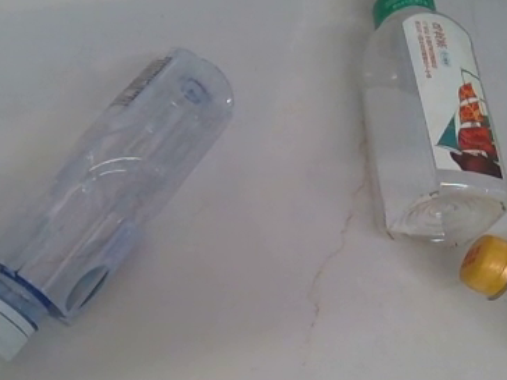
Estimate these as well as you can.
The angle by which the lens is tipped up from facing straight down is 33 degrees.
